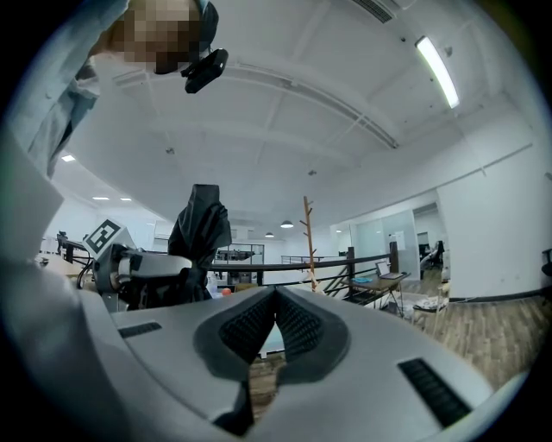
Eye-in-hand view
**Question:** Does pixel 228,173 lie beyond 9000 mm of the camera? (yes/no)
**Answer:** No

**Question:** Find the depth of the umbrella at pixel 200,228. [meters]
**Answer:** 0.18 m

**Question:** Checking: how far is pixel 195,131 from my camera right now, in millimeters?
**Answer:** 2227 mm

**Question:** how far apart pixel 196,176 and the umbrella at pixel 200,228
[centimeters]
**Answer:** 463 cm

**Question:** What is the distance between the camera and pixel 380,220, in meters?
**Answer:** 4.38 m

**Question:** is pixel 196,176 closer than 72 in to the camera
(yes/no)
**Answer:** No

